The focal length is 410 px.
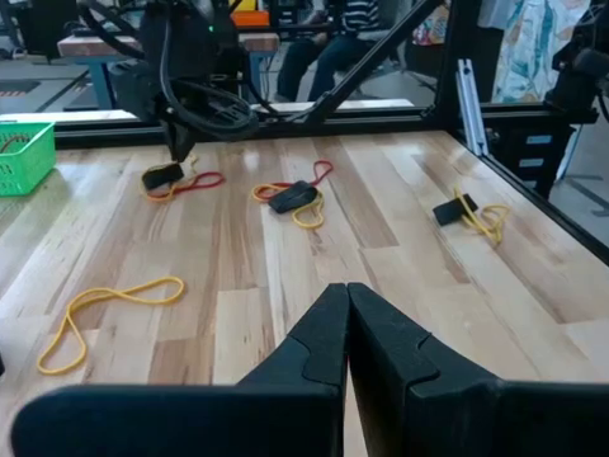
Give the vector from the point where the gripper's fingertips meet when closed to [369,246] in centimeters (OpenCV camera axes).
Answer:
(5.2, -0.2, 29.5)

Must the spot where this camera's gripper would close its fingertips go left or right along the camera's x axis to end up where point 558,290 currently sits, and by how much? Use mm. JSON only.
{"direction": "right", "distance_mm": 208}

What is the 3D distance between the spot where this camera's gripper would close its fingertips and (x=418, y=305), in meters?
0.243

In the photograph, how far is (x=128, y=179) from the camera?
0.527m

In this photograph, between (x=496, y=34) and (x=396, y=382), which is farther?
(x=496, y=34)

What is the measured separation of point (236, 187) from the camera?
509 mm

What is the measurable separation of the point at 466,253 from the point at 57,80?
464.9 cm

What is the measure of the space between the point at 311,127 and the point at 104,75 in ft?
4.020

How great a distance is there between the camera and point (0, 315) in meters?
0.327

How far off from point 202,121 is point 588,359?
0.394 m

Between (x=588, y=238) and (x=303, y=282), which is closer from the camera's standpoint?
(x=303, y=282)

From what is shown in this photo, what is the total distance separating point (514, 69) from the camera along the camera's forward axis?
103.45 inches

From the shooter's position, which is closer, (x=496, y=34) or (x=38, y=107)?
(x=496, y=34)

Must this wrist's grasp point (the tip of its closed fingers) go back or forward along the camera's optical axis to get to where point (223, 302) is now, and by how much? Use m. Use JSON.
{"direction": "forward", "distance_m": 0.230}

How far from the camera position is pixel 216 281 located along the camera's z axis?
1.184ft

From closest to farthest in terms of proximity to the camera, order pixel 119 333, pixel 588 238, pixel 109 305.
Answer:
pixel 119 333 → pixel 109 305 → pixel 588 238

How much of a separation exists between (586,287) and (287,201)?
0.298 metres

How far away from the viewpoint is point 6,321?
12.65 inches

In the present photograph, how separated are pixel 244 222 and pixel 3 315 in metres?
0.222

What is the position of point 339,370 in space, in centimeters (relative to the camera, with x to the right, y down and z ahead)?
(0.5, 2.1, 6.2)

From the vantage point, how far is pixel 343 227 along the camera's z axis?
0.431m

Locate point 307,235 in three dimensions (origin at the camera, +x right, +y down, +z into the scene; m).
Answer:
(0.003, 0.007, 0.420)

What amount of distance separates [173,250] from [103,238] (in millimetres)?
79

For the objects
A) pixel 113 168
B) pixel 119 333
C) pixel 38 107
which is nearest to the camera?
pixel 119 333

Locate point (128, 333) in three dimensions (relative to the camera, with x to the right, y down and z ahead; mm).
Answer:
(-133, 79, 312)

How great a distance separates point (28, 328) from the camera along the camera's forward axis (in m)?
0.316

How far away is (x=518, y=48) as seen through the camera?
101.52 inches
